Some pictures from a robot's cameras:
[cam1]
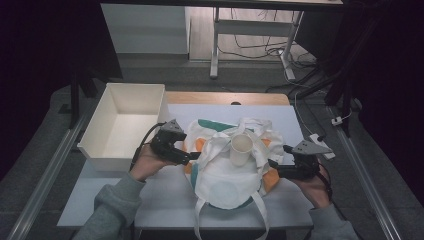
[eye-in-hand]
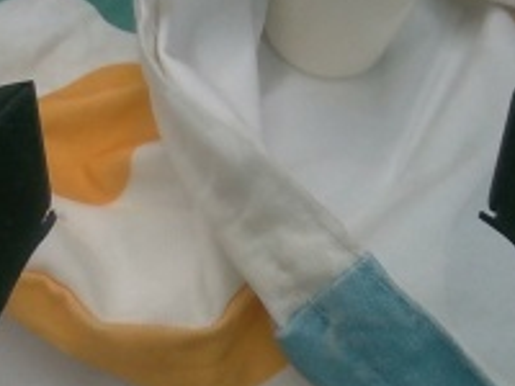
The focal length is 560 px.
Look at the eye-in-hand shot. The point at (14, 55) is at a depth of 24.3 centimetres.
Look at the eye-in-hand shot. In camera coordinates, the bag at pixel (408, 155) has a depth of 25.3 centimetres.
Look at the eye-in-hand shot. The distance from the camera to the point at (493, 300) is 23.9 centimetres.
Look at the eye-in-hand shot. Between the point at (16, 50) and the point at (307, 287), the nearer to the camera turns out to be the point at (307, 287).
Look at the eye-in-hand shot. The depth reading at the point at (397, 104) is 26.9 centimetres.
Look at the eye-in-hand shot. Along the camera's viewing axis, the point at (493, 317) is 23.5 centimetres out.
